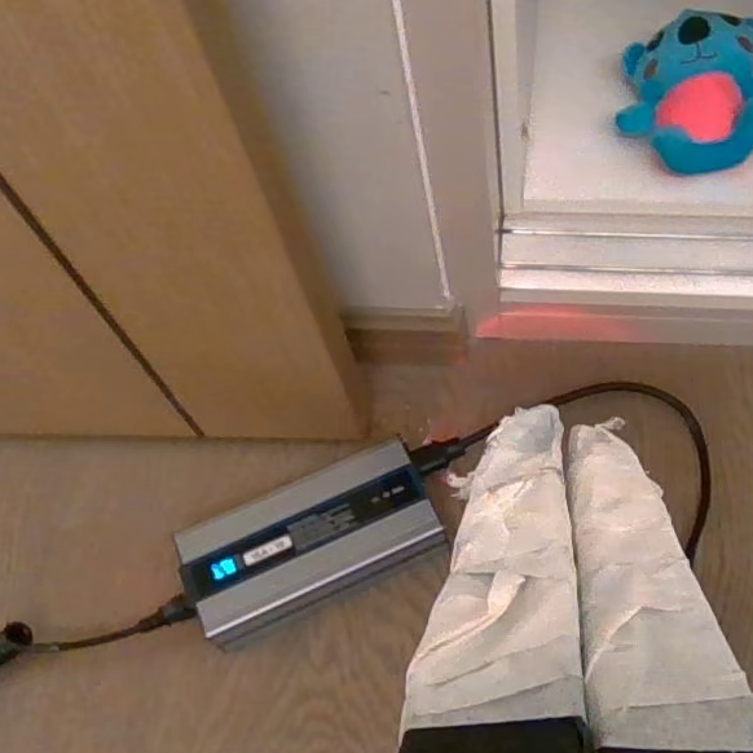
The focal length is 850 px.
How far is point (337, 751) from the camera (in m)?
0.73
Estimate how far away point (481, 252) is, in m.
0.76
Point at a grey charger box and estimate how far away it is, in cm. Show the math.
Location: (315, 538)
Opposite edges: (190, 597), (424, 493)
Size in pixels = √((424 − 190)² + (597 − 493)²) = 256 px
True size ≈ 22.3 cm
Depth = focal length × true size / size in pixels = 850 × 22.3 / 256 = 74.0 cm
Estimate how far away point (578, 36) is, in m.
0.94
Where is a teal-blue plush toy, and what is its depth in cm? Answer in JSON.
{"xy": [700, 111], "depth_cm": 79.1}
